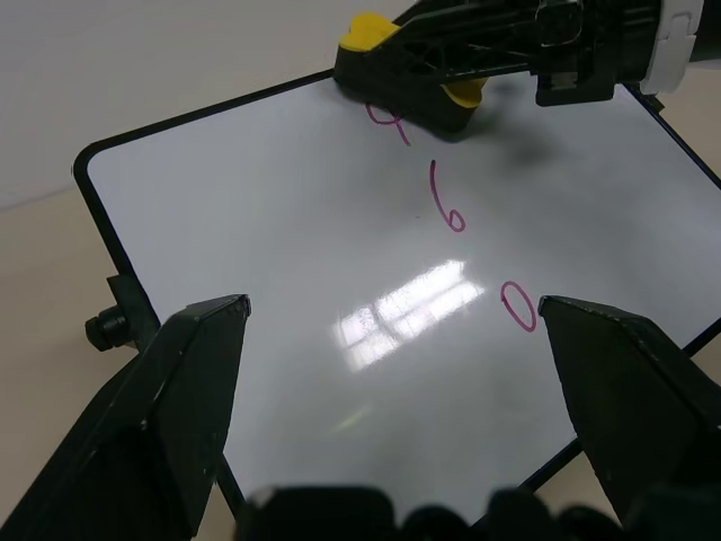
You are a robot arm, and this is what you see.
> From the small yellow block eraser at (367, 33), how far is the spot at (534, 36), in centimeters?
7.3 centimeters
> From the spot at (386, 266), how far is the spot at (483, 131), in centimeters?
9.8 centimeters
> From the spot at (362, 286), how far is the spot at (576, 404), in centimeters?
11.3 centimeters
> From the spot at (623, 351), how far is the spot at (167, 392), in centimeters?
7.3 centimeters
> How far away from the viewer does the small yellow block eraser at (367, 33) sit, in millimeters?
199 millimeters
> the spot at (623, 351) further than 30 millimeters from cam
Yes
